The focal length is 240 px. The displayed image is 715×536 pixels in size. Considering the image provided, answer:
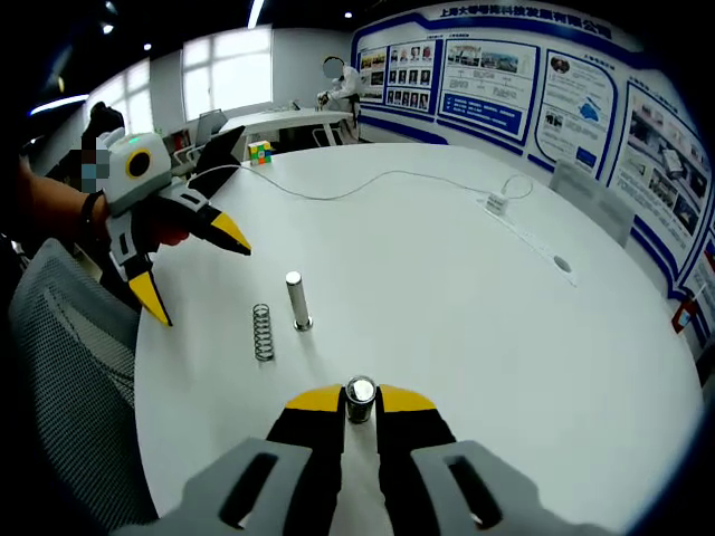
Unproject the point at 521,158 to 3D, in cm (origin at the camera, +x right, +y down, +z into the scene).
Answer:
(146.2, -108.1, 159.6)

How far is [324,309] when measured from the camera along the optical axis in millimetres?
215

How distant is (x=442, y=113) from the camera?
2.174m

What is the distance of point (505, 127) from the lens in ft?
5.197

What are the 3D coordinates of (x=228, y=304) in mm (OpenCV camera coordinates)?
(-135, 29, 210)

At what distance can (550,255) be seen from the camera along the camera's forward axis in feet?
1.024

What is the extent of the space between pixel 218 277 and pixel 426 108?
10.348 feet

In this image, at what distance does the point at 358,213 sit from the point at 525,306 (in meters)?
0.266

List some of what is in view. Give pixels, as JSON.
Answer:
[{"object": "mesh chair", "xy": [67, 370]}]

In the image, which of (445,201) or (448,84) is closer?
(445,201)

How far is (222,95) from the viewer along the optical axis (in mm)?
2622

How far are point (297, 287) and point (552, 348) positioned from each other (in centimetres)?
26.2

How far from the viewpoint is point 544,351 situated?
0.183 metres

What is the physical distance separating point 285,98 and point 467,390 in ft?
15.269

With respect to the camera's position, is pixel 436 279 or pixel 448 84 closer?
pixel 436 279

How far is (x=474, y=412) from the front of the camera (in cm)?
14.6

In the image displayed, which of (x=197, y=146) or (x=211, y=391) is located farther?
(x=197, y=146)

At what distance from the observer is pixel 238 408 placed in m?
0.140
